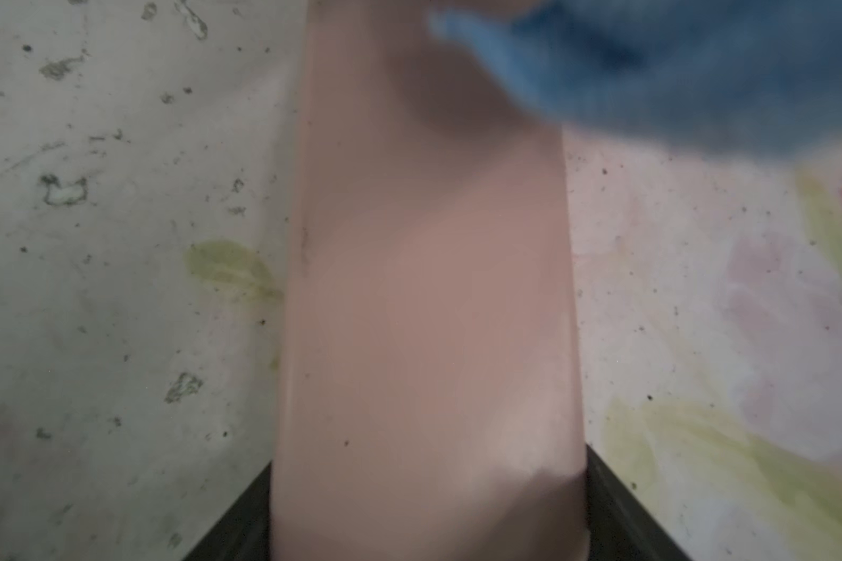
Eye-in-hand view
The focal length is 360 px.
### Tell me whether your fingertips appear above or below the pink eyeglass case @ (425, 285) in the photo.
below

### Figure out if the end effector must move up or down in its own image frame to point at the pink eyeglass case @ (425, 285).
up

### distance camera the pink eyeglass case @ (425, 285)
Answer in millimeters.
approximately 82 millimetres

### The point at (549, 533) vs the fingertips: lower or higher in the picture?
lower

